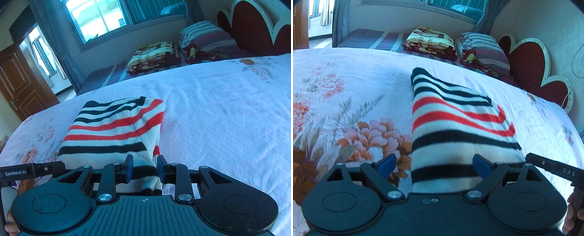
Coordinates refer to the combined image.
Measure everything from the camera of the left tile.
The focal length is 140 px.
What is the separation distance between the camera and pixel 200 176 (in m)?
0.08

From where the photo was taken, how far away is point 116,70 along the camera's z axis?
1.51m

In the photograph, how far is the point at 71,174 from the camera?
7.6 cm

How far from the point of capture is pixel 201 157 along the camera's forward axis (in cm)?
20.0

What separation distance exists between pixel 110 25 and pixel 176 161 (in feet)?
7.07

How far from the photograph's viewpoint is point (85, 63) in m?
1.74

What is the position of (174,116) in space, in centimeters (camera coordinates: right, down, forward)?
(6.1, -1.8, 28.4)

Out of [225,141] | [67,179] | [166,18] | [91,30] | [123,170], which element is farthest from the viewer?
[91,30]

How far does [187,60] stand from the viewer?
3.500 feet

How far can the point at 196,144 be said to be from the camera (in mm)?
220

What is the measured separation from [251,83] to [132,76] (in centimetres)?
106.6

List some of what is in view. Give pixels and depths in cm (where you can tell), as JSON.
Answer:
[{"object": "brown door", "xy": [19, 81]}, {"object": "garment", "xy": [112, 131], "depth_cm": 24.2}]

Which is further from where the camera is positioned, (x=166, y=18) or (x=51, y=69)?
(x=51, y=69)

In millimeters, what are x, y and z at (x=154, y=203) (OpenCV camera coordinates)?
(4, 35, 54)

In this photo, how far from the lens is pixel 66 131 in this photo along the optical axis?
0.39 metres

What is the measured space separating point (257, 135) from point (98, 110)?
35.5cm

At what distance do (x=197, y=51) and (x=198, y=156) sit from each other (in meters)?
1.14

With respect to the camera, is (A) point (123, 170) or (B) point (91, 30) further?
(B) point (91, 30)
